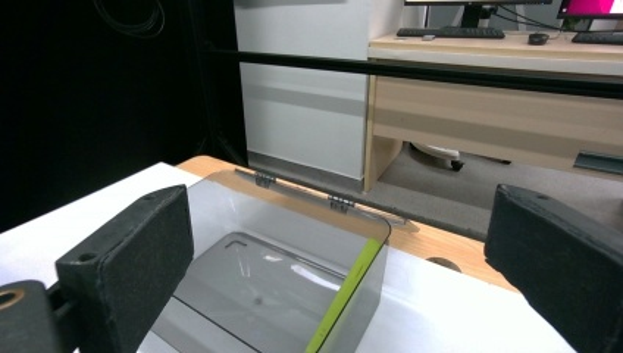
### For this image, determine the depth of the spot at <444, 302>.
34.0 centimeters

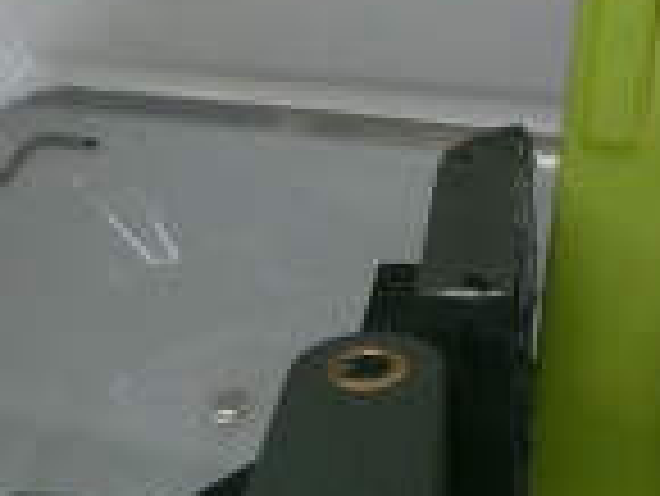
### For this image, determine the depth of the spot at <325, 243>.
23.9 centimeters

